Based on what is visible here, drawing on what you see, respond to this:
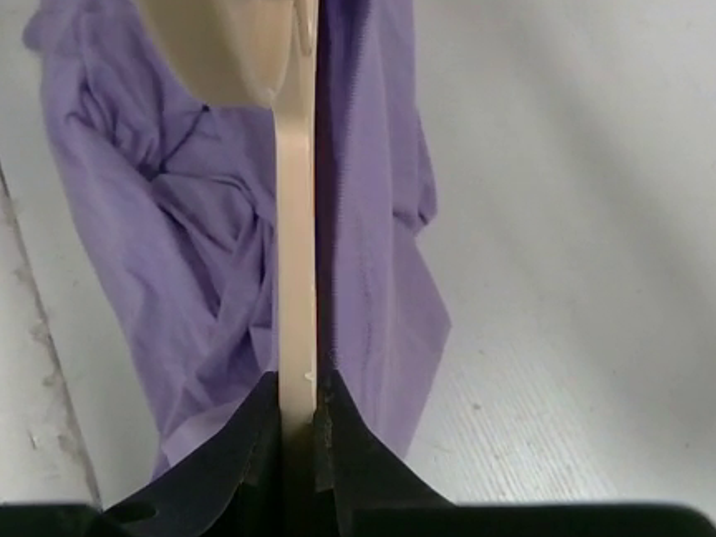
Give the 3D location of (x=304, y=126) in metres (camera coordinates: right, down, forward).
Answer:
(-0.010, -0.027, 0.126)

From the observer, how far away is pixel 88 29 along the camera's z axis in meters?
0.44

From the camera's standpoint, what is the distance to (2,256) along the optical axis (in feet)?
1.41

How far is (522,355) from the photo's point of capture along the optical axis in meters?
0.42

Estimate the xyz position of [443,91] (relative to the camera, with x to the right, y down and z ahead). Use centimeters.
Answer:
(6.0, -12.4, 47.1)

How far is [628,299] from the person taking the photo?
0.43 m

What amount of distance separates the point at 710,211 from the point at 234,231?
317 millimetres

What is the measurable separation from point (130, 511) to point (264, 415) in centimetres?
4.2

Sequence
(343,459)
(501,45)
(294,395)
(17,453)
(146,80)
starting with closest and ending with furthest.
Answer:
(343,459), (294,395), (17,453), (146,80), (501,45)

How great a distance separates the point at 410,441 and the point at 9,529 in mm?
382

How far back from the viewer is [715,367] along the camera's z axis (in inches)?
16.54

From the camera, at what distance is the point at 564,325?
42.6 centimetres

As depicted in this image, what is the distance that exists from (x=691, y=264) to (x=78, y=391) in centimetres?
40.8

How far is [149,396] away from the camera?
1.322 ft

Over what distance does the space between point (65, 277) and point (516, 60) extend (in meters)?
0.35

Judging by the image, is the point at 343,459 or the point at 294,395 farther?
the point at 294,395

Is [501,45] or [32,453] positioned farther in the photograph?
[501,45]

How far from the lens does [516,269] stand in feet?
1.43

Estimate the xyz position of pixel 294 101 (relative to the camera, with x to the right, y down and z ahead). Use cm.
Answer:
(-1.2, -3.1, 12.4)

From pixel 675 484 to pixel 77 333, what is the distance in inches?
15.28

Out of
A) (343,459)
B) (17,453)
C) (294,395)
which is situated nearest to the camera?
(343,459)

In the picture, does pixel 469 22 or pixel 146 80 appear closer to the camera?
pixel 146 80

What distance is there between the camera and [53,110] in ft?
1.40
